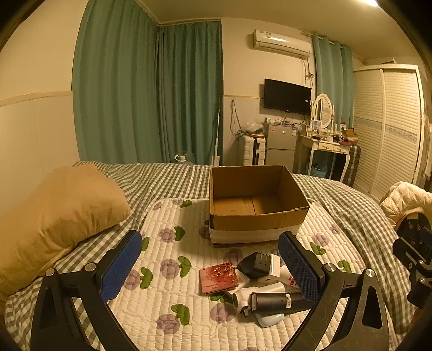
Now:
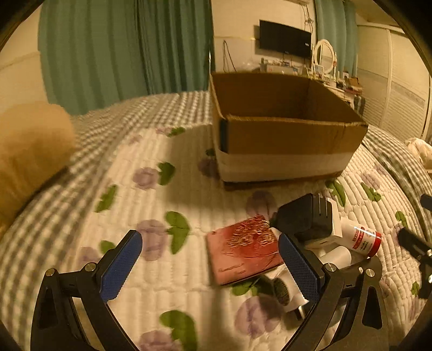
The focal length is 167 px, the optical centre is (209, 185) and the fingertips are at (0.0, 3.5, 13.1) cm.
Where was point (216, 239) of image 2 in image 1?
[204, 272]
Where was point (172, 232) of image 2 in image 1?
[181, 266]
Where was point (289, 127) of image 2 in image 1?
[246, 218]
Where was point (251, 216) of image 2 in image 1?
[225, 262]
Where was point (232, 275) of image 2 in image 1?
[210, 289]
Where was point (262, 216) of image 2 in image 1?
[231, 262]
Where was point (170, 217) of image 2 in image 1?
[181, 259]
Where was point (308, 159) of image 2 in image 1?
[263, 232]
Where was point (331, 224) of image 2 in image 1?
[268, 269]
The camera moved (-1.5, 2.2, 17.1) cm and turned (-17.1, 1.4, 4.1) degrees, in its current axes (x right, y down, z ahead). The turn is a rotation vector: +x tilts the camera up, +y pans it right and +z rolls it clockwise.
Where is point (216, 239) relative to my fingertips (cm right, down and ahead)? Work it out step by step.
In image 1: (204, 272)
Lens distortion: too large to triangulate
Depth by eye ≈ 17.1 cm
Right of the camera ≈ 0.7 cm
Down from the camera ≈ 5.8 cm
From the fingertips = (right, down, depth) − fingertips = (0.7, 5.8, 17.1) − (0.0, 3.5, 13.1) = (0.7, 2.3, 4.0) cm
Is that point where the fingertips would close? no
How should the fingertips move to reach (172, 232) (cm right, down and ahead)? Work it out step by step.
In image 1: (181, 266)
Lens distortion: too large to triangulate
Depth by eye ≈ 17.7 cm
Right of the camera ≈ -4.1 cm
Down from the camera ≈ 5.2 cm
From the fingertips = (right, down, depth) − fingertips = (-4.1, 5.2, 17.7) − (0.0, 3.5, 13.1) = (-4.1, 1.7, 4.6) cm
Is that point where the fingertips would close? no
